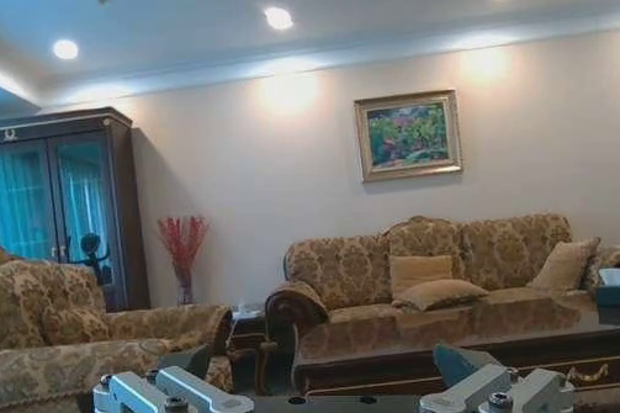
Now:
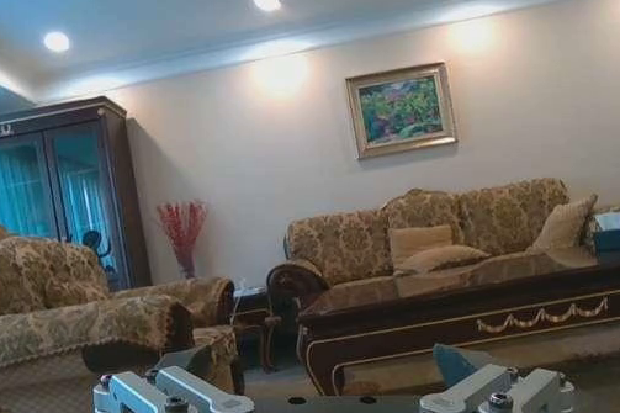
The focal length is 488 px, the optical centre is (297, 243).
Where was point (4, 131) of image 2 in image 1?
[8, 136]
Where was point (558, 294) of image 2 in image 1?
[558, 356]
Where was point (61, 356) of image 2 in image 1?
[55, 402]
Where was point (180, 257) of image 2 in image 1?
[179, 271]
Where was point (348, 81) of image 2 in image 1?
[356, 104]
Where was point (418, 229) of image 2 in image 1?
[419, 258]
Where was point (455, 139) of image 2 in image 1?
[460, 168]
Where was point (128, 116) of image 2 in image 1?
[134, 126]
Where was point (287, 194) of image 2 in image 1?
[290, 213]
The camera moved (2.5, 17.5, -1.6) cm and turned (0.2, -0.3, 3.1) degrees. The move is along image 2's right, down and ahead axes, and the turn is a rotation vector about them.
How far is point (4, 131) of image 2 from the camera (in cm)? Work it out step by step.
Same point in image 1: (8, 136)
Lens distortion: small
Without the rotation = (8, 136) rotated by (-0.2, 0.3, -3.1) degrees = (6, 154)
Disparity in y = 154 - 131 = 23 px
Pixels from centre = 154 - 243 = -89 px
Depth = (focal length * move down - pixels from centre * move ahead) / disparity = (488 * 17.5 - (-89) * (-1.6)) / 23 = (8540 - 142.4) / 23 = 8397.6 / 23 = 365.1 cm
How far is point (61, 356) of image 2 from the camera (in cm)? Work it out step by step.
Same point in image 1: (55, 402)
Lens distortion: small
Without the rotation = (55, 402) rotated by (-0.2, 0.3, -3.1) degrees = (67, 416)
Disparity in y = 416 - 356 = 60 px
Pixels from centre = 416 - 243 = 173 px
Depth = (focal length * move down - pixels from centre * move ahead) / disparity = (488 * 17.5 - 173 * (-1.6)) / 60 = (8540 - (-276.8)) / 60 = 8816.8 / 60 = 146.9 cm
